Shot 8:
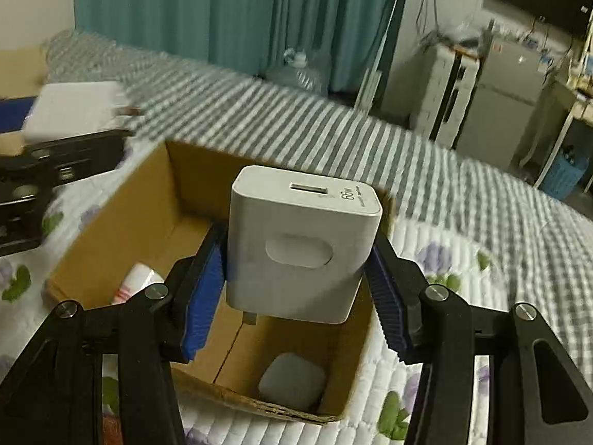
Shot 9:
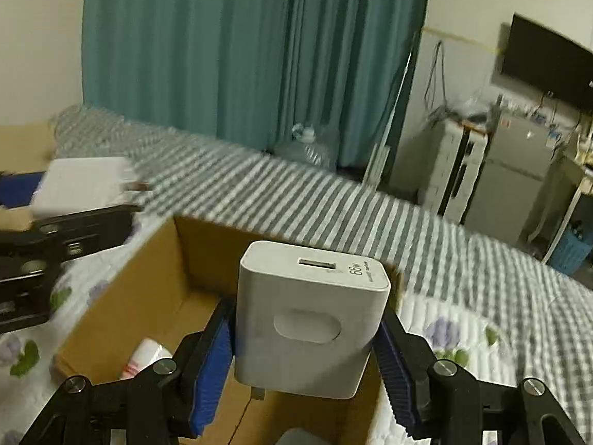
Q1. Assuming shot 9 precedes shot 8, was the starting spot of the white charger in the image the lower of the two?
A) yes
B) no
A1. A

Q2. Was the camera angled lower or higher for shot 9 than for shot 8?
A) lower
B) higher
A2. B

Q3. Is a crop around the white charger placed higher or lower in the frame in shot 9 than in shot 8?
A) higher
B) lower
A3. B

